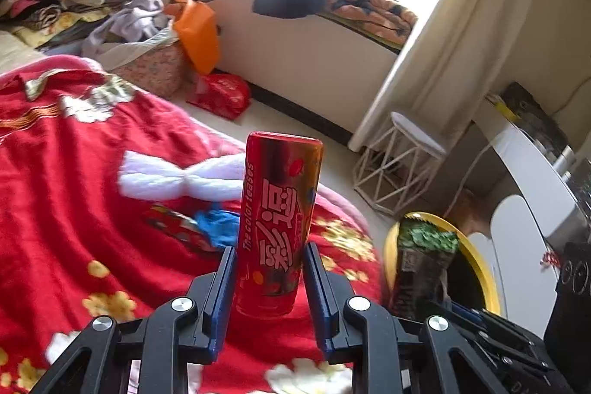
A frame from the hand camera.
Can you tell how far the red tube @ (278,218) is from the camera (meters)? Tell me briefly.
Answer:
The distance from the camera to the red tube @ (278,218) is 0.111 meters.
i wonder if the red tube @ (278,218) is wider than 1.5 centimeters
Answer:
yep
